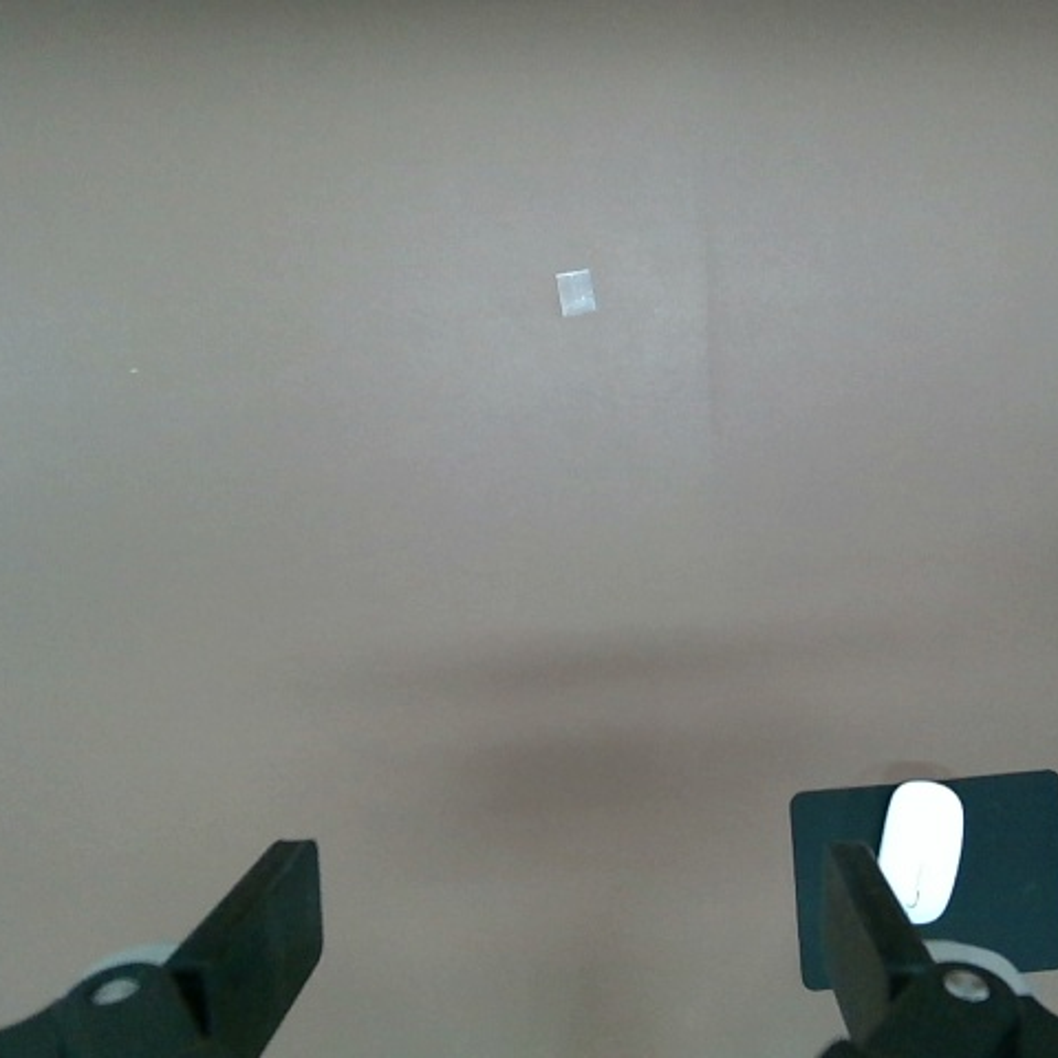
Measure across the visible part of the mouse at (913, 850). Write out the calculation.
Actual size ≈ 6.2 cm
Edge pixels: (880, 844), (960, 860)
Size in the image = √((960 - 880)² + (860 - 844)²) = 82 px
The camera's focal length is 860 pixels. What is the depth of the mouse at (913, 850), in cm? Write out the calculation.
Depth = focal length × actual size / size in the image = 860 × 6.2 / 82 = 65.0 cm
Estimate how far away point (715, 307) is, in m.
0.606
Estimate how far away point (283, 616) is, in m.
0.633
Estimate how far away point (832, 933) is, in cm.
14.2
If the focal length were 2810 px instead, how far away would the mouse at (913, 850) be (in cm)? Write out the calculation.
Depth = focal length × actual size / size in the image = 2810 × 6.2 / 82 = 212.5 cm
